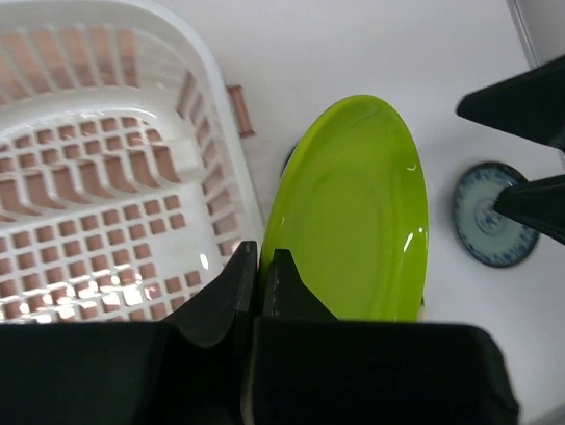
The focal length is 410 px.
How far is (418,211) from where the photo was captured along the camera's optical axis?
233 mm

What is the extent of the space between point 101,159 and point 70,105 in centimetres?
8.4

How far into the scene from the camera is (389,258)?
0.230m

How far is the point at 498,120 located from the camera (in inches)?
9.92

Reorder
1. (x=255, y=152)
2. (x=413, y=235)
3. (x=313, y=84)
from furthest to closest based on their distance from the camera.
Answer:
(x=313, y=84)
(x=255, y=152)
(x=413, y=235)

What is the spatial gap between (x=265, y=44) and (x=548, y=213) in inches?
16.98

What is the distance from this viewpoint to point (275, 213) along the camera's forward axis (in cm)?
13.2

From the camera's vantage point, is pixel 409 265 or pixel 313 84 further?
pixel 313 84

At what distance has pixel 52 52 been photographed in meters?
0.352

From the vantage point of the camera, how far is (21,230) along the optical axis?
0.410 m

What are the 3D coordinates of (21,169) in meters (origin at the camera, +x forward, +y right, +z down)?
(0.419, -0.270, -0.045)

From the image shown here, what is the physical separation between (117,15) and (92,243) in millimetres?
226

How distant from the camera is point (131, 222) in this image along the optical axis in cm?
43.9

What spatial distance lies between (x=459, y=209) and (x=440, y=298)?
124mm

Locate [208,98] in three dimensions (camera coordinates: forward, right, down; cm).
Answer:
(33.8, -6.1, -9.4)

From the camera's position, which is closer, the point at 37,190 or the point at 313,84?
the point at 37,190

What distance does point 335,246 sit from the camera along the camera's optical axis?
0.627ft
